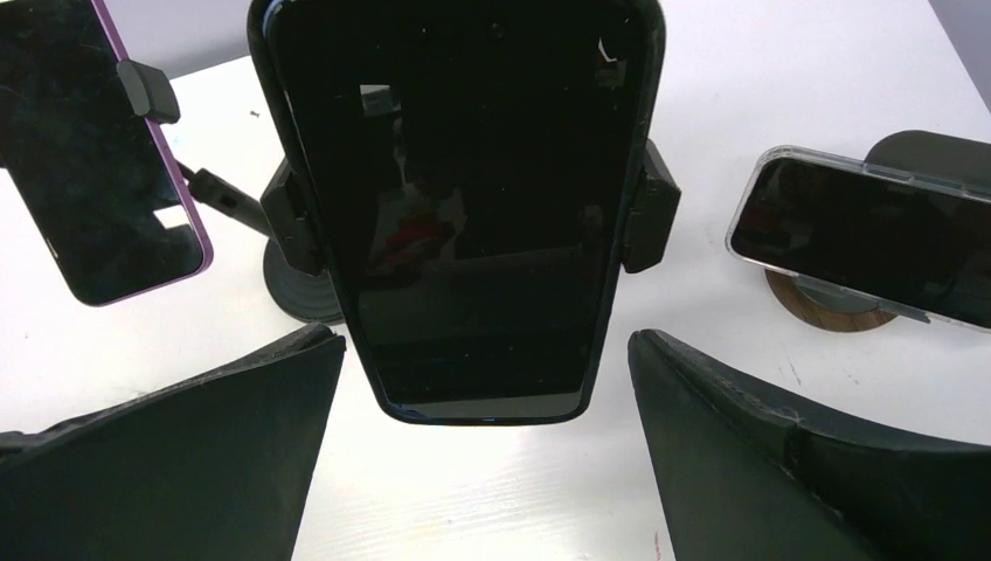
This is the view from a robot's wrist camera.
> Would taping a card over the left half of the image leave the phone stand seen at (923, 152) mostly uncovered?
yes
> Would nudging the camera rightward bring the phone stand seen at (923, 152) closer to the middle of the view?
yes
